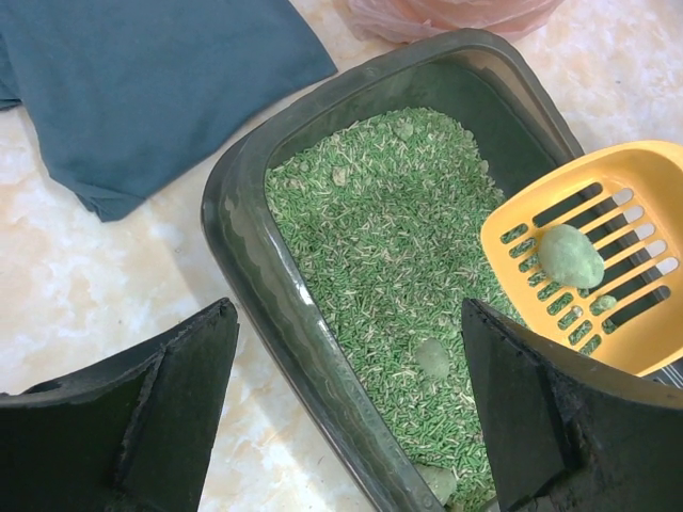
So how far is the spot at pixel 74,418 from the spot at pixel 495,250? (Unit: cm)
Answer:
About 18.8 cm
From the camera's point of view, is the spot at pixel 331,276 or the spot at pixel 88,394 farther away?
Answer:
The spot at pixel 331,276
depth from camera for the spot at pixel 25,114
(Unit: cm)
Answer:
About 31.0 cm
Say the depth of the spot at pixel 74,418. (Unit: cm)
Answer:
About 6.1 cm
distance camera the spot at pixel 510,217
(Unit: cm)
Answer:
About 21.1 cm
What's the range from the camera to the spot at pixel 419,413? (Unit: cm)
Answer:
About 27.3 cm
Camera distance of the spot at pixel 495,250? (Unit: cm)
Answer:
About 20.7 cm
